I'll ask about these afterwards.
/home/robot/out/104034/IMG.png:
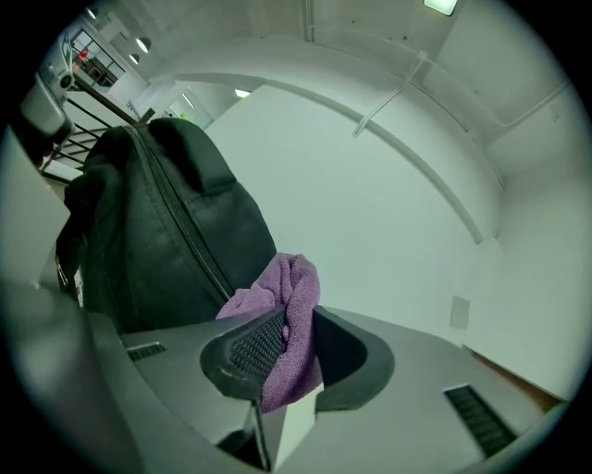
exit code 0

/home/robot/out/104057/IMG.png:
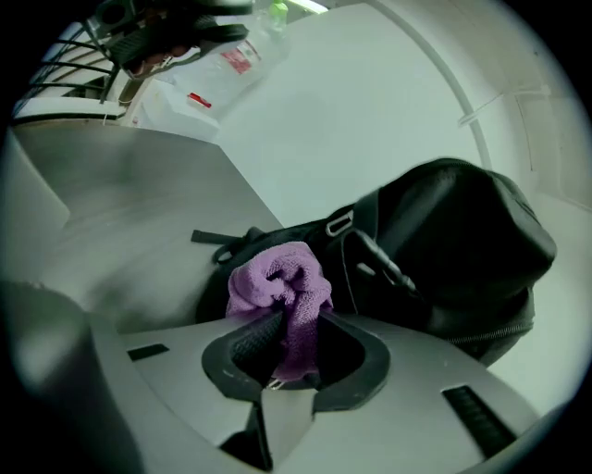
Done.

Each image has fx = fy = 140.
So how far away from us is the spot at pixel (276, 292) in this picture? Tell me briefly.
I'd estimate 9.1 cm.
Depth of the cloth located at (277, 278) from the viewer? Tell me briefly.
That's 9.5 cm.
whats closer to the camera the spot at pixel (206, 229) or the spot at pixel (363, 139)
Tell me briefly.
That would be the spot at pixel (206, 229).
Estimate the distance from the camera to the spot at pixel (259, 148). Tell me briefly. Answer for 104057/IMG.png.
The depth is 58.9 cm.
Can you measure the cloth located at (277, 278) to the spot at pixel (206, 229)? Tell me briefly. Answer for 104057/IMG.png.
Looks like 29.6 cm.
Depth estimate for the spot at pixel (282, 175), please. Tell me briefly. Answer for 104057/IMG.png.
Roughly 63.3 cm.
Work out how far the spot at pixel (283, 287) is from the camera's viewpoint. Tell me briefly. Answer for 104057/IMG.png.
Roughly 9.4 cm.
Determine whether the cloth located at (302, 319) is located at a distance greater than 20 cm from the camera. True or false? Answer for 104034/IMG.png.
false
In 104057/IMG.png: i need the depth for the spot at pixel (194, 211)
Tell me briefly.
29.3 cm, roughly.
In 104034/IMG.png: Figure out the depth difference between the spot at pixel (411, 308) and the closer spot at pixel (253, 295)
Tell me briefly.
About 51.1 cm.
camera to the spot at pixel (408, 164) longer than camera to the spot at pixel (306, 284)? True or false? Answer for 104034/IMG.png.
true
